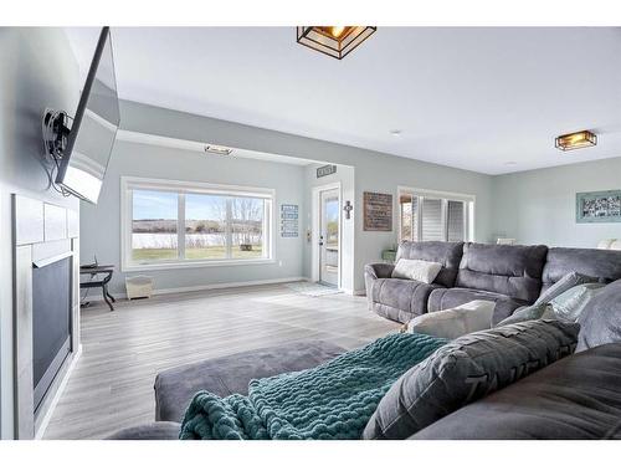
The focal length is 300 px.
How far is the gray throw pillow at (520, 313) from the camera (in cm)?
117.0
